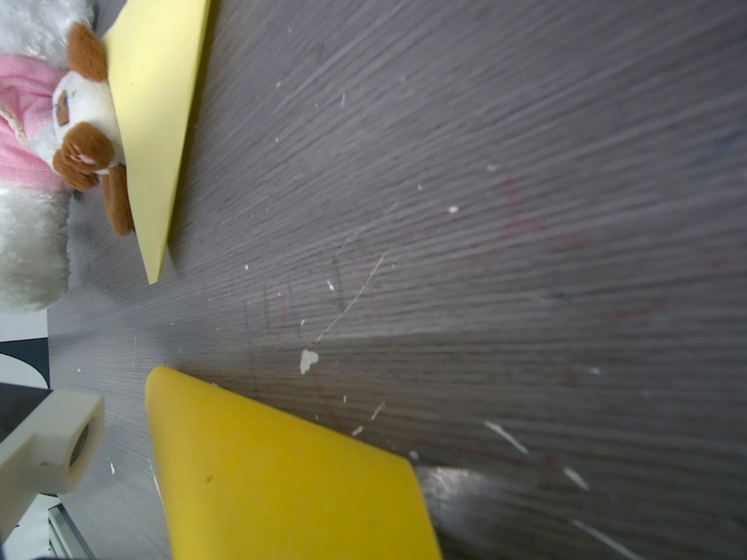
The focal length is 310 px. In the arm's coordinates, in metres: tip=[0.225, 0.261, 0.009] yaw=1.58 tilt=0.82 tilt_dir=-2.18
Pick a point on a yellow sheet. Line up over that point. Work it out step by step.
Yellow sheet: at (154, 39)
Going straight down, the gripper lands at: (361, 455)
Gap right in the picture ≈ -0.125 m
Gap up in the picture ≈ 0.166 m
Picture right, in the arm's axes = (cos(yaw), sin(yaw)) = (cos(1.58), sin(1.58)) = (-0.009, 1.000)
Picture up, in the arm's axes = (-sin(yaw), cos(yaw)) = (-1.000, -0.009)
Move = gap right * picture right + gap up * picture up = -0.125 * (-0.009, 1.000) + 0.166 * (-1.000, -0.009) = (-0.165, -0.126) m
New position = tip + move = (0.225, 0.261) + (-0.165, -0.126) = (0.060, 0.135) m
Distance to move = sqrt((-0.165)^2 + (-0.126)^2) = 0.208 m
Lined up before the move (within 0.02 m)? 0.208 >= 0.02, so no
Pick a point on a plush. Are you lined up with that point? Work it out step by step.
Plush: at (17, 111)
Going straight down, the gripper lands at: (361, 455)
Gap right in the picture ≈ -0.340 m
Gap up in the picture ≈ 0.184 m
Picture right, in the arm's axes = (cos(yaw), sin(yaw)) = (cos(1.58), sin(1.58)) = (-0.009, 1.000)
Picture up, in the arm's axes = (-sin(yaw), cos(yaw)) = (-1.000, -0.009)
Move = gap right * picture right + gap up * picture up = -0.340 * (-0.009, 1.000) + 0.184 * (-1.000, -0.009) = (-0.181, -0.342) m
New position = tip + move = (0.225, 0.261) + (-0.181, -0.342) = (0.044, -0.081) m
Distance to move = sqrt((-0.181)^2 + (-0.342)^2) = 0.387 m
Lined up (within 0.02 m)? 0.387 >= 0.02, so no
